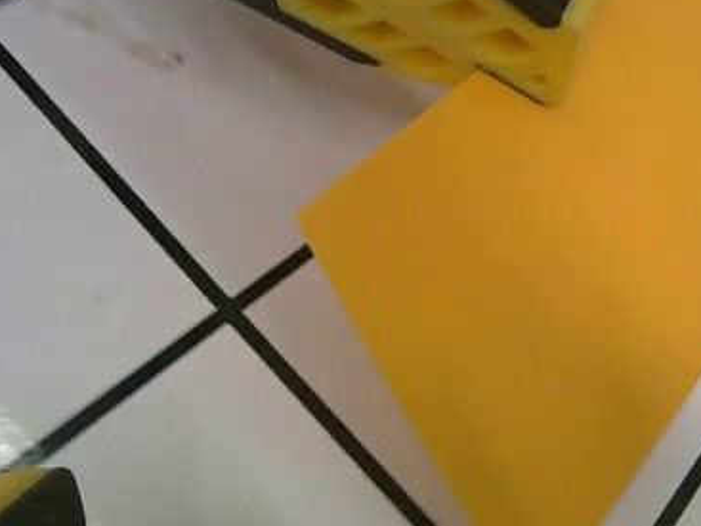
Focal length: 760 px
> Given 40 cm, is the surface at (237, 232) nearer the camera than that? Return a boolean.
true
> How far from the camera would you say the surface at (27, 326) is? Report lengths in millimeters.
155 mm
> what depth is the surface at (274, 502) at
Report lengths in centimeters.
15.1 cm
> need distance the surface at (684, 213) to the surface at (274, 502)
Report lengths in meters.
0.114 m
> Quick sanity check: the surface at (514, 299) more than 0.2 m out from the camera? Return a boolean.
false
